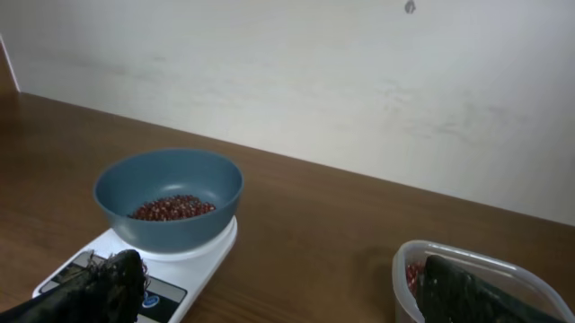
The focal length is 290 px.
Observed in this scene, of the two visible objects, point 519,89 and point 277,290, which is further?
point 519,89

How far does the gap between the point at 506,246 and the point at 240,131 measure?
56.6cm

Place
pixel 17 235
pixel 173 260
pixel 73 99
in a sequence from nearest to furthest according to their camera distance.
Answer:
pixel 173 260 < pixel 17 235 < pixel 73 99

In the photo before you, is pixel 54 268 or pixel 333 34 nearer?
pixel 54 268

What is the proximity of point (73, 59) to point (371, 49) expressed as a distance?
0.769 meters

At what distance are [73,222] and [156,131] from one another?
0.362 m

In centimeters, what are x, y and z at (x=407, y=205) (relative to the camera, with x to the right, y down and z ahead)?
(23.5, 8.5, 55.8)

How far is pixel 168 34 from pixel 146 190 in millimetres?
426

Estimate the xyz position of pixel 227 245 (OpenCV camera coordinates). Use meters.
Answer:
(-0.074, 0.110, 0.377)

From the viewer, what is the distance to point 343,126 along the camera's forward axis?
62.1 centimetres

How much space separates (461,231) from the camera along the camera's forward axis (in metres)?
0.502

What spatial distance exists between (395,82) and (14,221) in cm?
65.1

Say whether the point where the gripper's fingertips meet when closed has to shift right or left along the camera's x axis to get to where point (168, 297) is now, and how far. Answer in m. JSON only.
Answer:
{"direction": "left", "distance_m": 0.121}

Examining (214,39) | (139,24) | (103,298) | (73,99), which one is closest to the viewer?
(103,298)

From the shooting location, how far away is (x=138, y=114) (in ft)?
2.557

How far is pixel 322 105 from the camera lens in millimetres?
618

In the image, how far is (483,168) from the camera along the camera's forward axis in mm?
567

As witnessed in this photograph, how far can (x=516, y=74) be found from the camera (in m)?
0.493

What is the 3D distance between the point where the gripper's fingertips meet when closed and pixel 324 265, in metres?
0.323

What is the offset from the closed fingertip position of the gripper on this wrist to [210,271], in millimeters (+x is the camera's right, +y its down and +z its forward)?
(-86, 94, 243)

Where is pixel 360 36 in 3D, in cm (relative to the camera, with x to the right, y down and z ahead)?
(14.2, -23.4, 54.5)

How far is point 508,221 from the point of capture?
54.6 cm

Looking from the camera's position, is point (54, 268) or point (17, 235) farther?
point (17, 235)

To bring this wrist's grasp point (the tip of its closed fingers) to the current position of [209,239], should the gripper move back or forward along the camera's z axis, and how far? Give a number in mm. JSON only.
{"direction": "forward", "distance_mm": 242}

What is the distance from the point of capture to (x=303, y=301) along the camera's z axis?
338 millimetres

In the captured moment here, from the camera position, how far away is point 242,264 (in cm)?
37.9

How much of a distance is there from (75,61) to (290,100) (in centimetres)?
60.9
